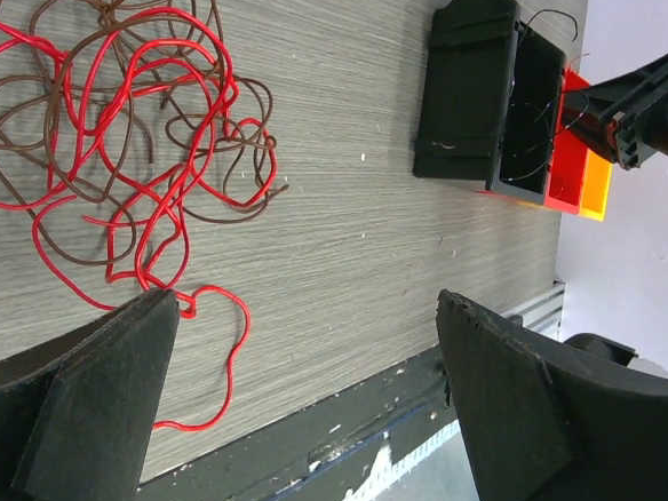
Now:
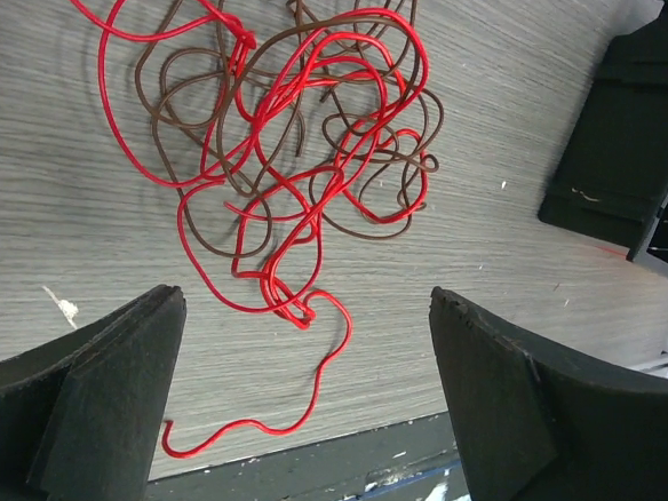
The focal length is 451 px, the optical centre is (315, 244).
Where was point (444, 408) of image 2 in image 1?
[367, 375]
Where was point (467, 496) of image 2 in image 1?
[413, 454]
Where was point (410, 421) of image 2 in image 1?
[336, 394]
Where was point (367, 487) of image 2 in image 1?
[311, 467]
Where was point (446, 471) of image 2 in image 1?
[385, 434]
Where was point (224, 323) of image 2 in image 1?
hidden
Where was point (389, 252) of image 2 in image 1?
[269, 237]
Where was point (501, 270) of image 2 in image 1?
[383, 235]
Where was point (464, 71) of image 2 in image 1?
[296, 61]
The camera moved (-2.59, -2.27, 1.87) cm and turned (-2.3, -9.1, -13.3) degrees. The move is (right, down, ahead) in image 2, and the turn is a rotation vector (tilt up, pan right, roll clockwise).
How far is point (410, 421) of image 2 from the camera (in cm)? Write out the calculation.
In image 1: (336, 394)
Lens distortion: small
Without the rotation = (336, 394) rotated by (2.3, 9.1, 13.3) degrees = (374, 385)
Disparity in x = 374 - 410 = -36 px
Pixels from centre = 374 - 315 = 59 px
Depth = (focal length · move right - pixels from centre · move ahead) / disparity = (451 · (-2.59) - 59 · 1.87) / (-36) = (-1168.09 - 110.33) / (-36) = -1278.42 / (-36) = 35.5 cm
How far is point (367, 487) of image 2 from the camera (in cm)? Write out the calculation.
In image 1: (311, 467)
Lens distortion: small
Without the rotation = (311, 467) rotated by (2.3, 9.1, 13.3) degrees = (333, 447)
Disparity in y = 447 - 487 = -40 px
Pixels from centre = 447 - 244 = 203 px
Depth = (focal length · move down - pixels from centre · move ahead) / disparity = (451 · (-2.27) - 203 · 1.87) / (-40) = (-1023.77 - 379.61) / (-40) = -1403.38 / (-40) = 35.1 cm
